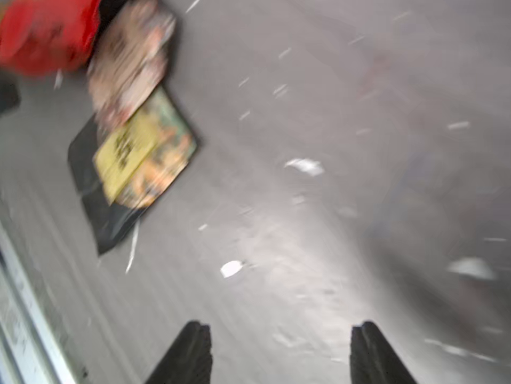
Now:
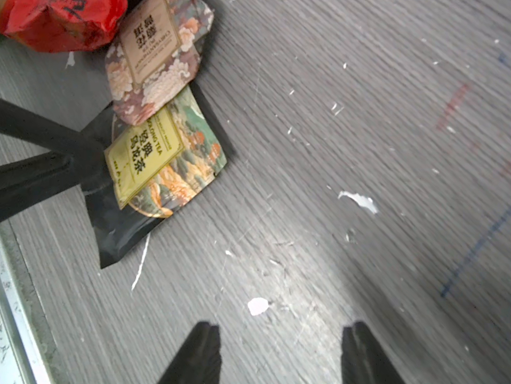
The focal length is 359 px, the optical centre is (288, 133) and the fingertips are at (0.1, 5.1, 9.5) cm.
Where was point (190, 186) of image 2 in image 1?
[166, 175]
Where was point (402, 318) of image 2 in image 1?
[347, 258]
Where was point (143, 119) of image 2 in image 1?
[121, 123]
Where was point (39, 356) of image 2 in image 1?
[54, 343]
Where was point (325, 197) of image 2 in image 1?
[277, 167]
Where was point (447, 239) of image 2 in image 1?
[376, 187]
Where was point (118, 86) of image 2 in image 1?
[99, 96]
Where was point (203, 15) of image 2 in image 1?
[164, 24]
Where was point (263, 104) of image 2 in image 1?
[221, 95]
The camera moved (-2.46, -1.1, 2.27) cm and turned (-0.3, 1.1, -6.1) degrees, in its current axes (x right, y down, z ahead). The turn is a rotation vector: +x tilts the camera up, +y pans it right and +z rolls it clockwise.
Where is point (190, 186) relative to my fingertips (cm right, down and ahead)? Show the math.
Match in image 1: (166, 175)
Lens distortion: small
Without the rotation = (166, 175) rotated by (0.3, -1.1, 6.1) degrees = (155, 160)
Parallax in x = 155 - 190 = -35 px
Pixels from centre = 155 - 288 = -133 px
Depth = (focal length · move right - pixels from centre · move ahead) / parallax = (359 · (-2.46) - (-133) · 2.27) / (-35) = (-883.14 - (-301.91)) / (-35) = -581.23 / (-35) = 16.6 cm
Right of the camera ≈ -4.5 cm
Down from the camera ≈ 2.3 cm
Offset = (right, down, depth) - fingertips = (-4.5, 2.3, 16.6) - (0.1, 5.1, 9.5) = (-4.6, -2.8, 7.1) cm
Between the fingers? no
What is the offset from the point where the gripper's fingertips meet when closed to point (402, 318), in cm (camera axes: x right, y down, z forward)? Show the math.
Match in image 1: (347, 258)
Lens distortion: small
Without the rotation = (347, 258) rotated by (0.3, -1.1, 6.1) degrees = (326, 261)
Parallax in x = 326 - 402 = -76 px
Pixels from centre = 326 - 288 = 38 px
Depth = (focal length · move right - pixels from centre · move ahead) / parallax = (359 · (-2.46) - 38 · 2.27) / (-76) = (-883.14 - 86.26) / (-76) = -969.4 / (-76) = 12.8 cm
Right of the camera ≈ 4.1 cm
Down from the camera ≈ 6.2 cm
Offset = (right, down, depth) - fingertips = (4.1, 6.2, 12.8) - (0.1, 5.1, 9.5) = (4.0, 1.1, 3.3) cm
Between the fingers? no
